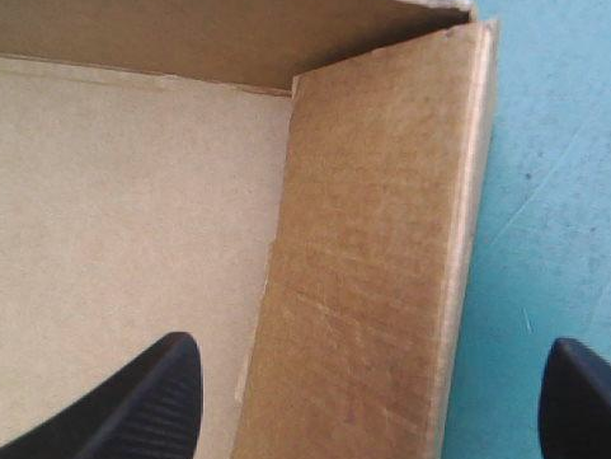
How far forward is the box @ (x=234, y=158), measured from the fingertips along where the gripper points (millimetres)?
152
What move in the plane at right angles to the fingers makes the tool tip face the box @ (x=234, y=158) head-on (millimetres)?
left: 56, then up: 2
